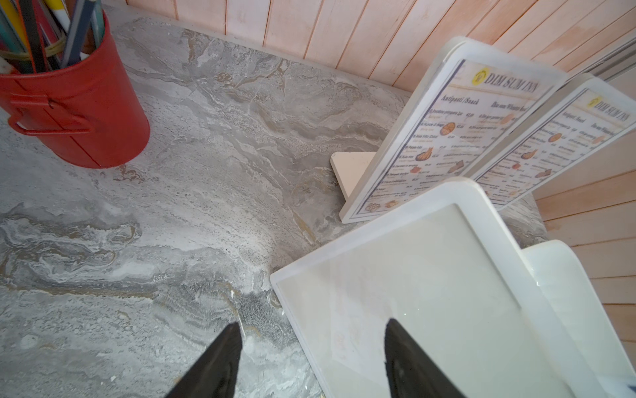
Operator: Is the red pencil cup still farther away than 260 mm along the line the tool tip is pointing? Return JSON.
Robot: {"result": false}
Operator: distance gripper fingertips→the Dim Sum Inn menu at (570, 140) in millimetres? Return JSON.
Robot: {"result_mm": 441}
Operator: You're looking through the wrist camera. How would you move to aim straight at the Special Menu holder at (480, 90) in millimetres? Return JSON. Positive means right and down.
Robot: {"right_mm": 145, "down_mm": -83}
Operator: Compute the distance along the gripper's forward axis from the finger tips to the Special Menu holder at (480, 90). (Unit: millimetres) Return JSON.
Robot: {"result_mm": 150}
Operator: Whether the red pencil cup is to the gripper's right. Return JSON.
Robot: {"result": false}
